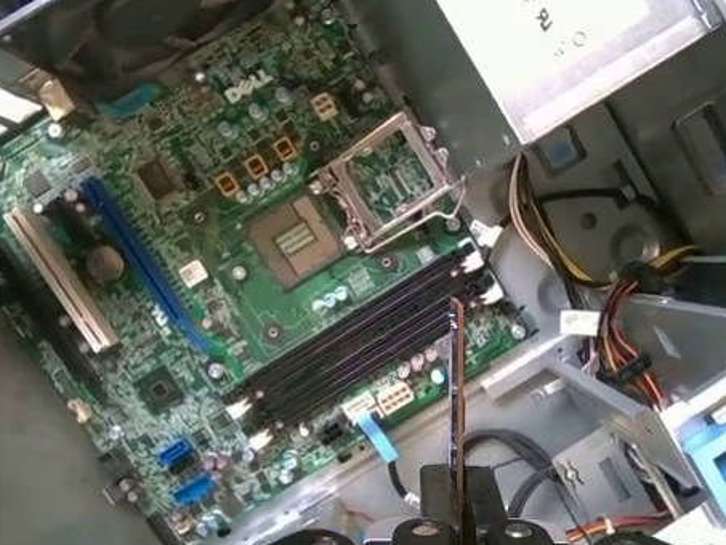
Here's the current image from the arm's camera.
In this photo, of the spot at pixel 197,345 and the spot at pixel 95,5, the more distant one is the spot at pixel 197,345.
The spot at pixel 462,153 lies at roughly 30.4 cm from the camera.
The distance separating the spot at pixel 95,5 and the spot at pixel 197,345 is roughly 18.4 cm.
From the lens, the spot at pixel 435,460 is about 37.6 cm away.
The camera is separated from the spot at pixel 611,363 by 33.2 cm.
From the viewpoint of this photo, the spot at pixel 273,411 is 35.4 cm away.
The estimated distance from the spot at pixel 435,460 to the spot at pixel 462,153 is 18.6 cm.
